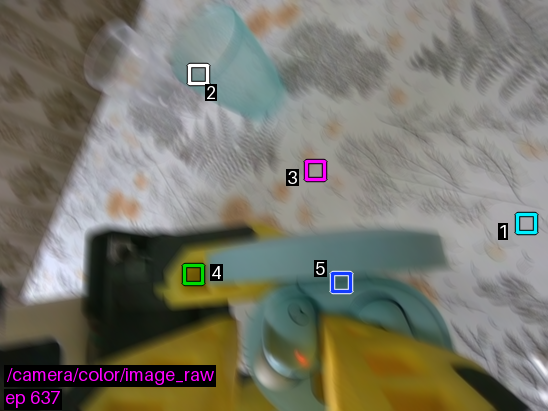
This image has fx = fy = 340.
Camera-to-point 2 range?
319 millimetres
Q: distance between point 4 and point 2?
256 millimetres
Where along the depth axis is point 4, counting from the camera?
116 millimetres
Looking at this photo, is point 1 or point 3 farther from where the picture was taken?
point 3
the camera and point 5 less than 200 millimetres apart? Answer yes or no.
yes
